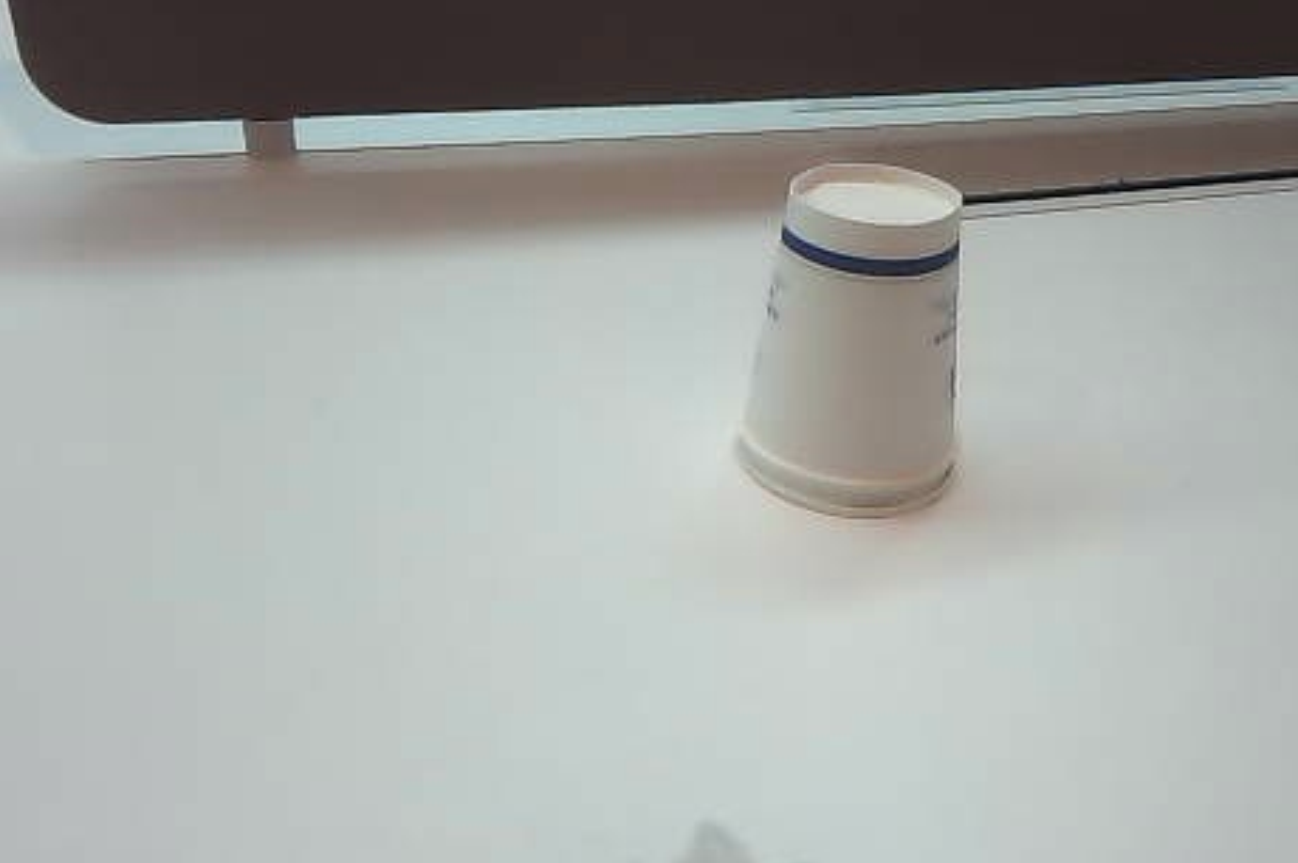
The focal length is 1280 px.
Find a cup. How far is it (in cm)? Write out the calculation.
Pixel: (847, 435)
Edge pixels: (844, 514), (852, 165)
Size in pixels = sqrt((852 - 844)^2 + (514 - 165)^2) = 349 px
True size: about 11.2 cm
Distance from the camera = focal length * true size / size in pixels = 1280 * 11.2 / 349 = 41.1 cm
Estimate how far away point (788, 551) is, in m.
0.392
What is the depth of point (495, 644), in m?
0.344
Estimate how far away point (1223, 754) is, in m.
0.330
